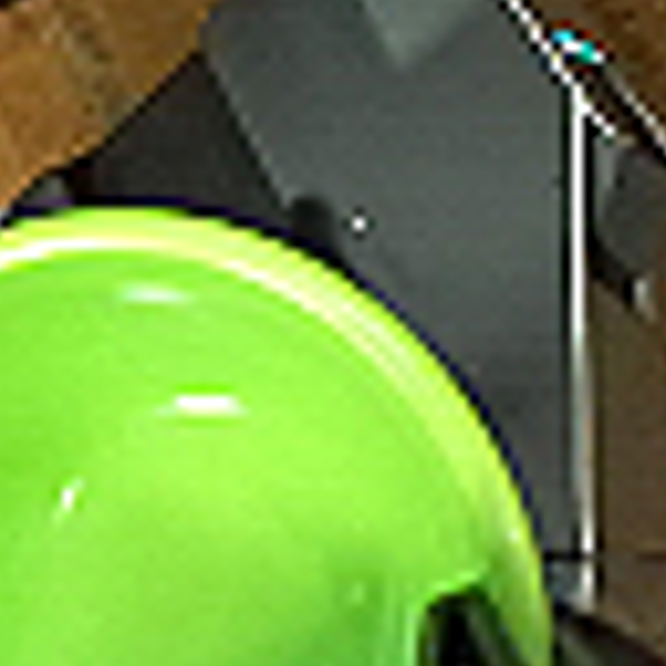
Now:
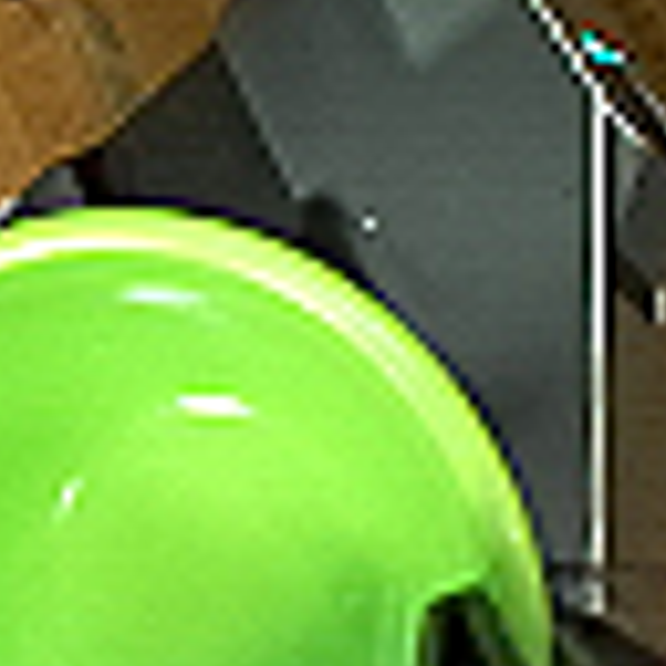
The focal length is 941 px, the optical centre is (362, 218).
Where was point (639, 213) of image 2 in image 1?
[619, 206]
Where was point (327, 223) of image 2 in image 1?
[317, 224]
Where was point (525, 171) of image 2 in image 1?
[508, 168]
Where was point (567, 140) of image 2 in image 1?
[547, 139]
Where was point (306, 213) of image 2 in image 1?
[296, 214]
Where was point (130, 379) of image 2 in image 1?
[129, 373]
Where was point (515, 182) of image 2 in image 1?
[498, 179]
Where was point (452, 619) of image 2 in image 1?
on the gripper
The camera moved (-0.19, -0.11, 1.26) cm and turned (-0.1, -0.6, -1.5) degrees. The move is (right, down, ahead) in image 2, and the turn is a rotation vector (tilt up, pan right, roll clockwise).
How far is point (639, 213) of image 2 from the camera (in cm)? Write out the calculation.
In image 1: (619, 206)
Lens distortion: small
With the camera's turn undone = (619, 206) rotated by (0.1, 0.6, 1.5) degrees = (630, 211)
Disparity in x = 630 − 639 = -9 px, too small to triangulate
Estimated depth ≈ 60.8 cm
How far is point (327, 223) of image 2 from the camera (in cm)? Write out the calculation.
In image 1: (317, 224)
Lens distortion: small
With the camera's turn undone = (317, 224) rotated by (0.1, 0.6, 1.5) degrees = (327, 221)
Disparity in y = 221 − 223 = -2 px, too small to triangulate
Estimated depth ≈ 67.8 cm
